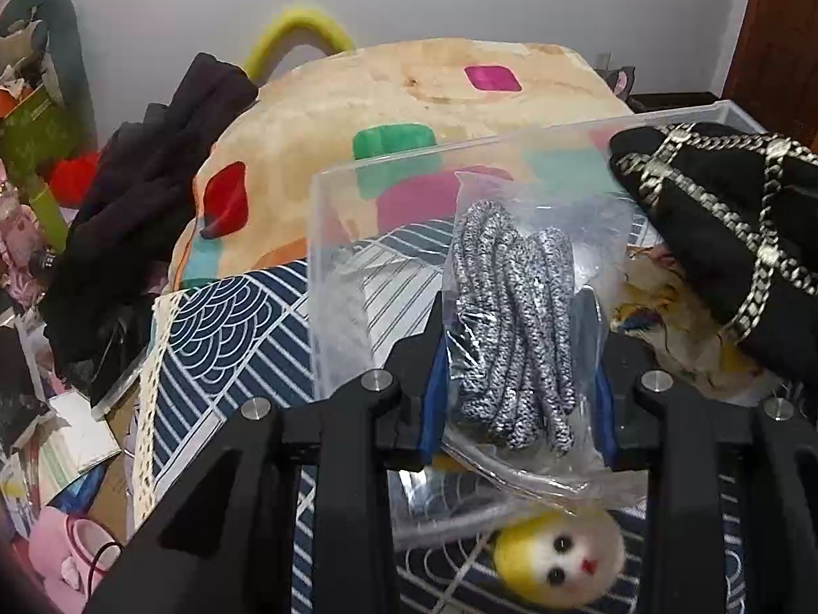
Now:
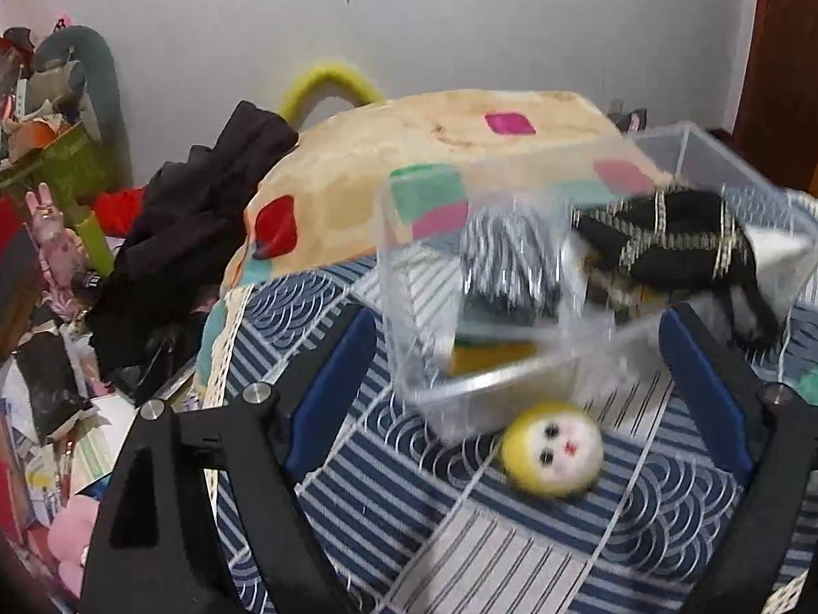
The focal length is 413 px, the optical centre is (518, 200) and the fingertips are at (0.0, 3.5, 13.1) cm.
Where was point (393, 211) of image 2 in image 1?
[350, 188]
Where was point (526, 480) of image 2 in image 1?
[530, 596]
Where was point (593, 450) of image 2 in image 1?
[614, 563]
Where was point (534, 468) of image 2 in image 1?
[540, 586]
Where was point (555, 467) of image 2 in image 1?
[567, 586]
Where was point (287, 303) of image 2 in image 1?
[216, 325]
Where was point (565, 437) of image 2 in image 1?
[581, 552]
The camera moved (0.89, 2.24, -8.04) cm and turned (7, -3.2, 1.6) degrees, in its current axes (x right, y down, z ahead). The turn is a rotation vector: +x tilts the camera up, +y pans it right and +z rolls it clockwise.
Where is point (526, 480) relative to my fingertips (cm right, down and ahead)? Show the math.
Match in image 1: (530, 596)
Lens distortion: too large to triangulate
Depth ≈ 15.7 cm
Right of the camera ≈ 0.3 cm
Down from the camera ≈ 12.8 cm
From the fingertips = (right, down, depth) - fingertips = (0.3, 12.8, 15.7) - (0.0, 3.5, 13.1) = (0.3, 9.3, 2.6) cm
Between the fingers? no
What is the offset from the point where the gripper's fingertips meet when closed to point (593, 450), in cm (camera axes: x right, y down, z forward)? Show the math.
Match in image 1: (614, 563)
Lens distortion: too large to triangulate
Depth ≈ 16.0 cm
Right of the camera ≈ 3.4 cm
Down from the camera ≈ 11.4 cm
From the fingertips = (right, down, depth) - fingertips = (3.4, 11.4, 16.0) - (0.0, 3.5, 13.1) = (3.4, 7.9, 2.9) cm
Between the fingers? no
